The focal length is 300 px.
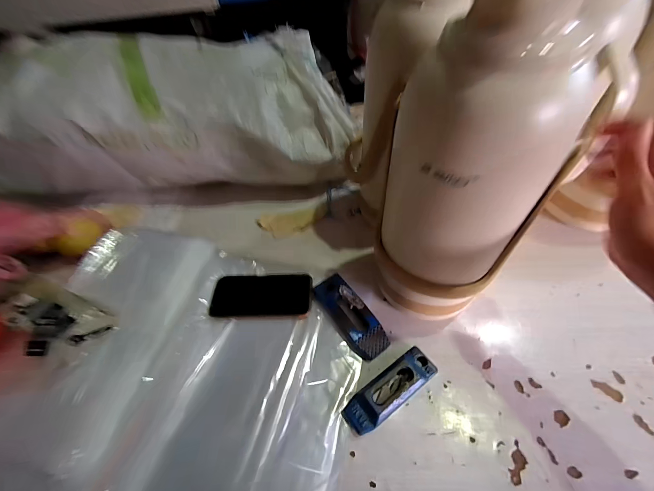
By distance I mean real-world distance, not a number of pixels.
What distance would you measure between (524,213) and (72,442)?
1.968ft

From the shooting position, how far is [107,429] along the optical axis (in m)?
0.39

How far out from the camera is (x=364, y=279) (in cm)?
50.3

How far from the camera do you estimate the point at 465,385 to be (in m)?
0.40

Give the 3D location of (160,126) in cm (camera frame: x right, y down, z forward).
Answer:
(-30.0, -21.4, 53.3)

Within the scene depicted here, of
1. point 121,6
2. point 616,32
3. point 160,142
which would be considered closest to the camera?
point 616,32

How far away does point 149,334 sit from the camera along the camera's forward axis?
18.13 inches

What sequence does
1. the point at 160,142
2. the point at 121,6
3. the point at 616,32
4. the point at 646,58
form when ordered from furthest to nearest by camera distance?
the point at 121,6
the point at 160,142
the point at 646,58
the point at 616,32

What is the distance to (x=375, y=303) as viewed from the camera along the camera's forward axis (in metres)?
0.48

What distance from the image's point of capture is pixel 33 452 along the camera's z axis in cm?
38.7

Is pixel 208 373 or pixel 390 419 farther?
pixel 208 373

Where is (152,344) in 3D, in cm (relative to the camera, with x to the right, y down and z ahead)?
(-26.6, 15.0, 45.3)

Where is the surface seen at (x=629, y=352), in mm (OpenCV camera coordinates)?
(420, 149, 411)

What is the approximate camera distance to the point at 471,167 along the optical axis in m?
0.26

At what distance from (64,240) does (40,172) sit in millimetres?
206

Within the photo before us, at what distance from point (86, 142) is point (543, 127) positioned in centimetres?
70.2

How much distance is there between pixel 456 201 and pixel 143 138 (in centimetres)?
53.9

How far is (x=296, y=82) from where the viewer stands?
58.4 centimetres

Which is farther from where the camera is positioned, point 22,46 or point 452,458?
point 22,46

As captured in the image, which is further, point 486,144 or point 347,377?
point 347,377

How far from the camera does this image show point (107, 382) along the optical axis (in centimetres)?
41.9

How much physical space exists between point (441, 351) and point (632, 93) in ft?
1.24

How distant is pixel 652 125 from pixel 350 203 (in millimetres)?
428
